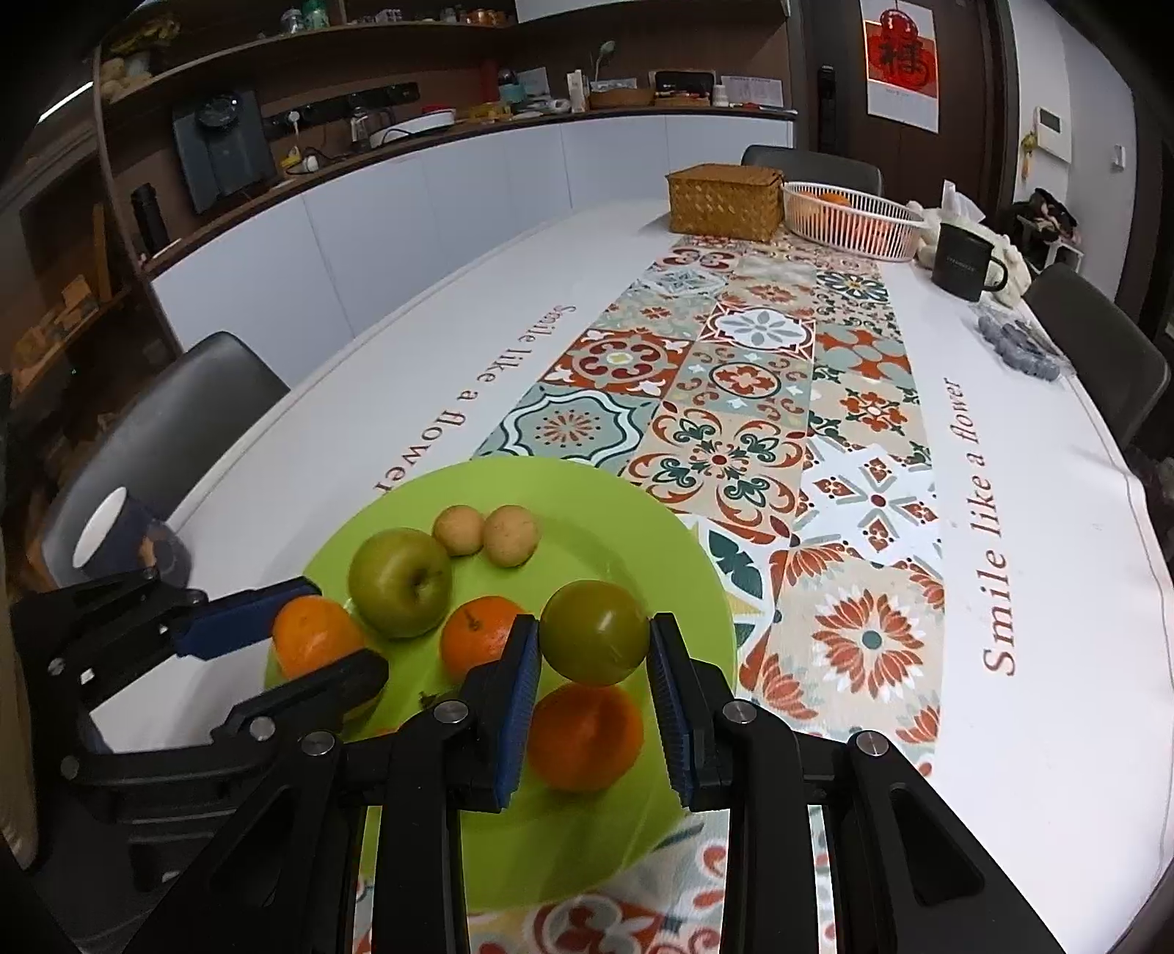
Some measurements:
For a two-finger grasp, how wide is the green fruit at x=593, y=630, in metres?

About 0.028m across.

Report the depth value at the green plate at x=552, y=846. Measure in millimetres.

Close to 123mm.

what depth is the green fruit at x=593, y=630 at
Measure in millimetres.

Looks like 107mm.

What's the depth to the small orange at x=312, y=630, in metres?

It's roughly 0.113m from the lens.

